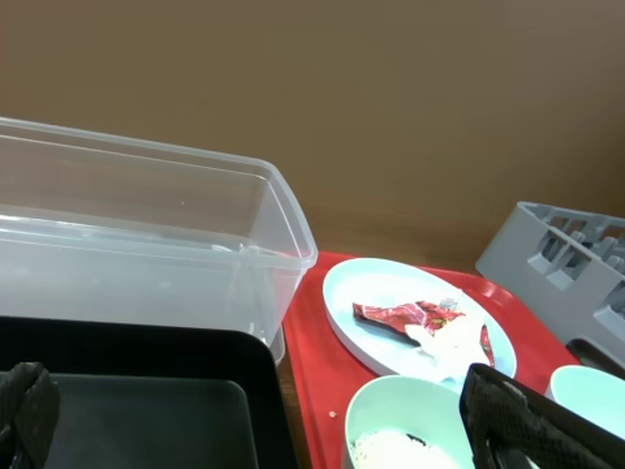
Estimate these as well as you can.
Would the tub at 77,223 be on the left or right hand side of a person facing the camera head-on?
right
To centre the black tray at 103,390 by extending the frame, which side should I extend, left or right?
left
